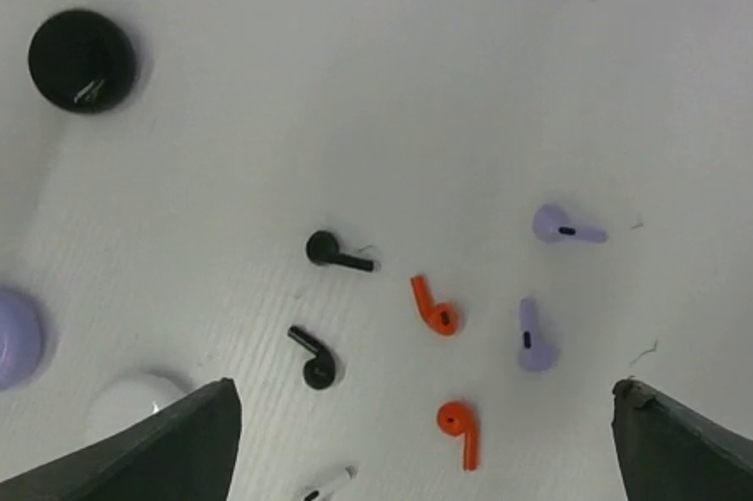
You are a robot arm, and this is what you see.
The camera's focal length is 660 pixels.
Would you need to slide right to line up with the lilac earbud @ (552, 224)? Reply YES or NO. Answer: YES
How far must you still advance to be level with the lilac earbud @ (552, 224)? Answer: 14.2 cm along the approach axis.
